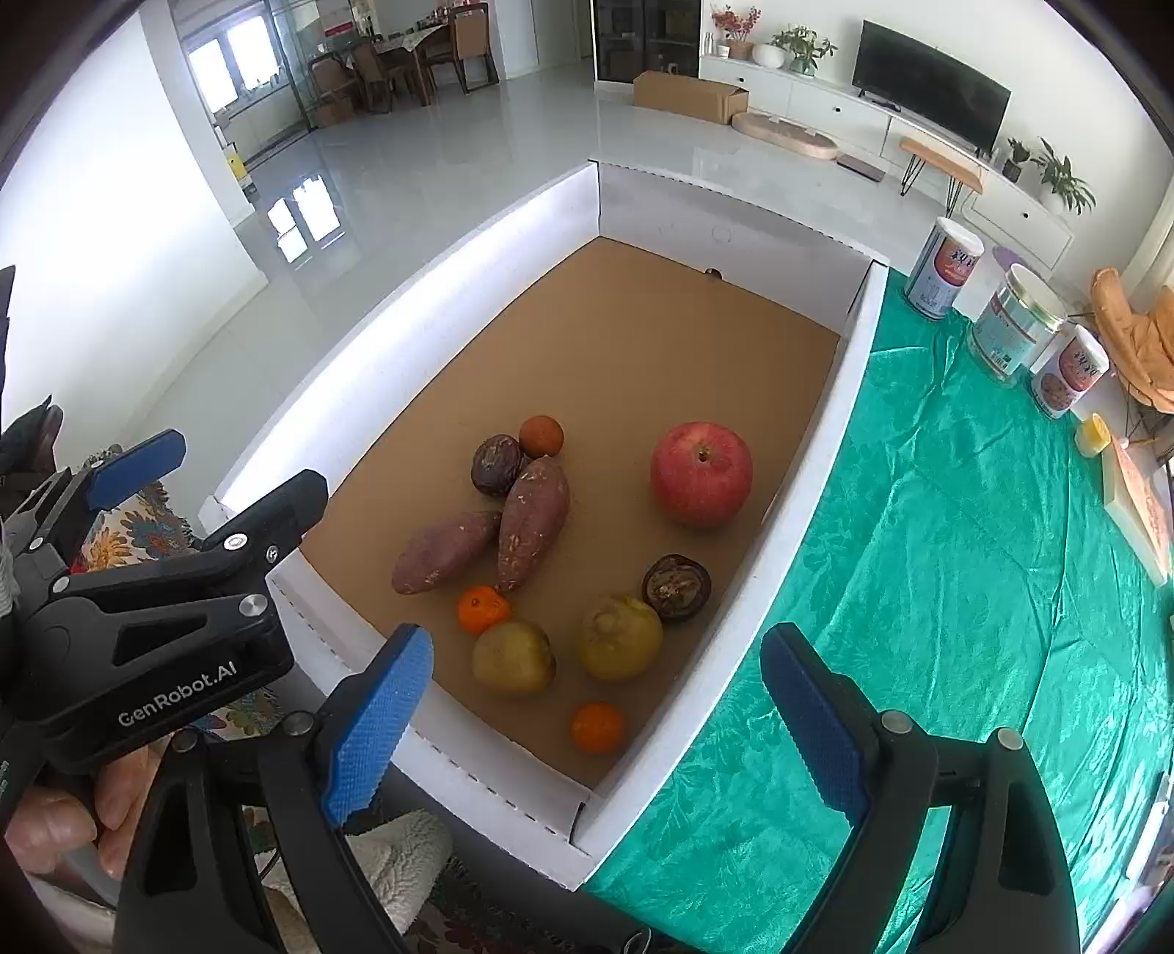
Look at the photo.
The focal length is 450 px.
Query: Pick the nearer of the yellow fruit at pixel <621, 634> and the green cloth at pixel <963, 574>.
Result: It's the yellow fruit.
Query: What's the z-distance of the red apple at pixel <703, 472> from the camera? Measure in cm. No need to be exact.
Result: 26 cm, roughly.
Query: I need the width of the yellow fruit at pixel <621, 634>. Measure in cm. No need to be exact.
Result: About 4 cm.
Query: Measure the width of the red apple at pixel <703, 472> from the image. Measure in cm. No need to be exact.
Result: I'd say 6 cm.
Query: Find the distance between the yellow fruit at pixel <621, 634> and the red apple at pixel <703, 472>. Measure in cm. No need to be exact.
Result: It's about 11 cm.
